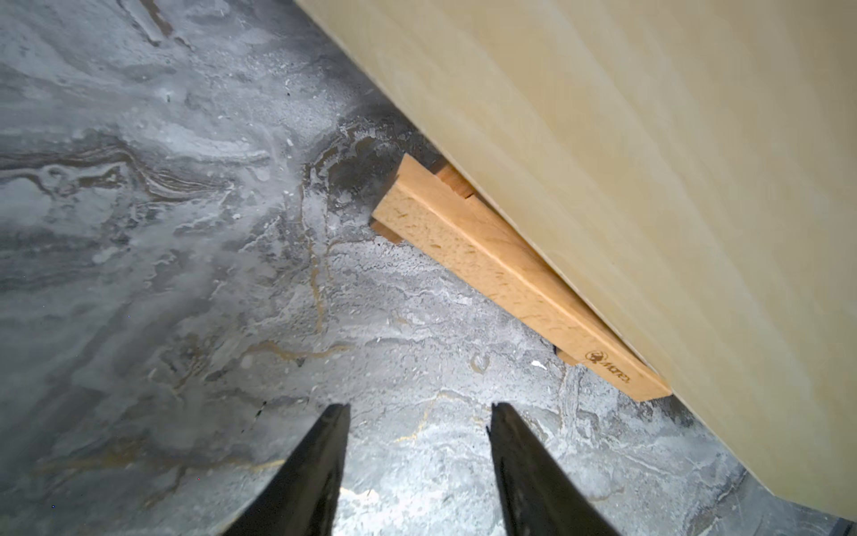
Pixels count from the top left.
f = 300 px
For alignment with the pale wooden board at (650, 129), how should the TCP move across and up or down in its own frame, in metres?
0.071 m to the right, 0.078 m up
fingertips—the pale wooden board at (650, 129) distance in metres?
0.112 m
